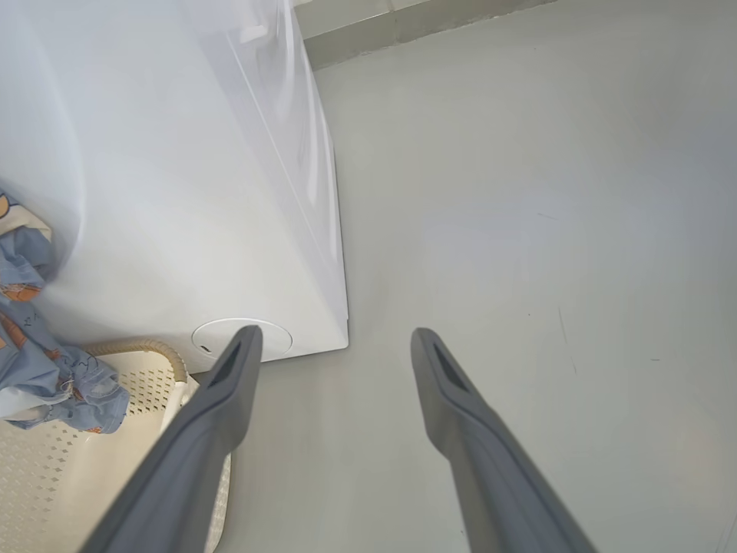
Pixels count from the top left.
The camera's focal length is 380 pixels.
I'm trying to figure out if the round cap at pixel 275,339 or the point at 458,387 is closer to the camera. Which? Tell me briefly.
The point at 458,387, by the look of it.
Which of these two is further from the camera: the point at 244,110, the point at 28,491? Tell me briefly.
It's the point at 28,491.
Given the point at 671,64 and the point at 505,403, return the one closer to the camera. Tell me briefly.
I'd say the point at 505,403.
